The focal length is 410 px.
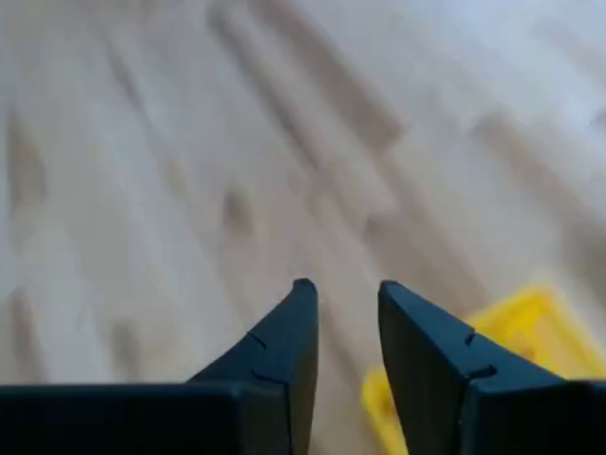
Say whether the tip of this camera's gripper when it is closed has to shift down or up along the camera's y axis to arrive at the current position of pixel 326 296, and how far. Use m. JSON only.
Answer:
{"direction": "down", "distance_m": 0.028}

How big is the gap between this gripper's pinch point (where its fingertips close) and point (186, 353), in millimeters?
189

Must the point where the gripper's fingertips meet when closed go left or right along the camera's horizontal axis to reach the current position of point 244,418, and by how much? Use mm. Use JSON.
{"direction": "left", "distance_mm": 19}

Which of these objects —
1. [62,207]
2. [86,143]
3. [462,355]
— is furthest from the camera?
[86,143]

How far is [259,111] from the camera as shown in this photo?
0.35 metres

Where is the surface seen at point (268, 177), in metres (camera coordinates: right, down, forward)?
(-0.027, -0.039, 0.319)

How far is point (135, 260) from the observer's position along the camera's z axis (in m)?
0.29

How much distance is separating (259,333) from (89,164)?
316mm

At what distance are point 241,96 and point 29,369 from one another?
256 mm

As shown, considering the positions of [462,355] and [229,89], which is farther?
[229,89]

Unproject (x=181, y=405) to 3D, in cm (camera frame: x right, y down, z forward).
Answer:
(-1.0, 1.5, 3.4)

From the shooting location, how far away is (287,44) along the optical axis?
383 mm

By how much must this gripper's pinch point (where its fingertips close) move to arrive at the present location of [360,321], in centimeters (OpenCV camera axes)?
(2.4, 4.3, 15.7)

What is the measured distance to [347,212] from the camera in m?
0.30

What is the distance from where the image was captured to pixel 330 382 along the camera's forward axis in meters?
0.25

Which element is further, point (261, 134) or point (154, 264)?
point (261, 134)

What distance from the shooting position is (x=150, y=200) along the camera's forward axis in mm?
316

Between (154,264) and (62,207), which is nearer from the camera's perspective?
(154,264)

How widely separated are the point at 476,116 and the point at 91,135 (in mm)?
323

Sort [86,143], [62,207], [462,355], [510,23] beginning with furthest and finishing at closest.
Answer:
[510,23] > [86,143] > [62,207] > [462,355]

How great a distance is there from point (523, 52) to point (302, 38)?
0.20 meters

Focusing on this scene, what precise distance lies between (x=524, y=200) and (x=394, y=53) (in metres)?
0.18

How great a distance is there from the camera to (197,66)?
0.38 metres

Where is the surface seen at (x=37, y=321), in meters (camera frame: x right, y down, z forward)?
(-0.179, 0.063, 0.278)

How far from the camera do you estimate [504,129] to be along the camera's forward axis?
0.33 meters

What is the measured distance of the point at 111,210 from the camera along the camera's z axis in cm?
31.4

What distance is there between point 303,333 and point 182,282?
8.97 inches
